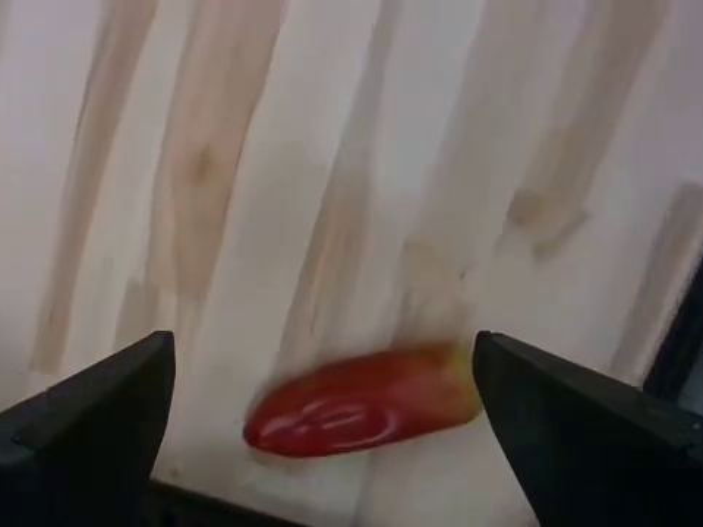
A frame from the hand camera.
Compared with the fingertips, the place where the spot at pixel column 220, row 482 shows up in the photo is lower.
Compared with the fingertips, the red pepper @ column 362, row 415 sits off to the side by 2.7 cm right.
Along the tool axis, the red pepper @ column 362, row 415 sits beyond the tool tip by 9.2 cm.
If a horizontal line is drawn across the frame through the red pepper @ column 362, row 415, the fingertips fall above it.
